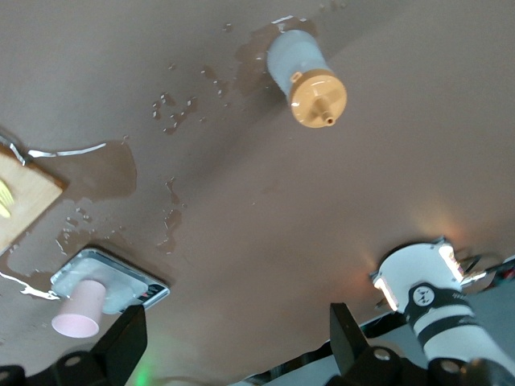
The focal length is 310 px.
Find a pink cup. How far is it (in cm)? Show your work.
Position in the image: (77, 321)
Edges: (66, 299), (99, 321)
Apparent span = √((99 - 66)² + (321 - 299)²) = 40 px
Actual span ≈ 7.4 cm
Depth = focal length × actual span / apparent span = 310 × 7.4 / 40 = 57.4 cm
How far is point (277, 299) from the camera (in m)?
0.78
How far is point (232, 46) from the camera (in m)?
0.41
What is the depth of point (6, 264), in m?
0.62
